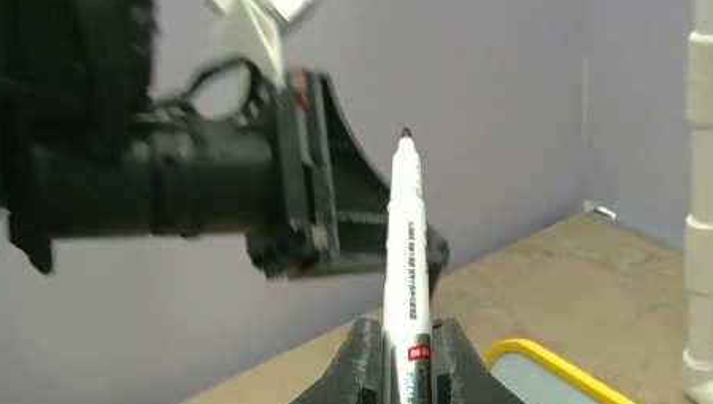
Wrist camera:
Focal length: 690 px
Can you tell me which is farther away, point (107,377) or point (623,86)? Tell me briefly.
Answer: Looks like point (623,86).
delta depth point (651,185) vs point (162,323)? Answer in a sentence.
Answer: Depth difference is 12.9 cm.
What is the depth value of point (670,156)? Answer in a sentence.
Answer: That's 82.3 cm.
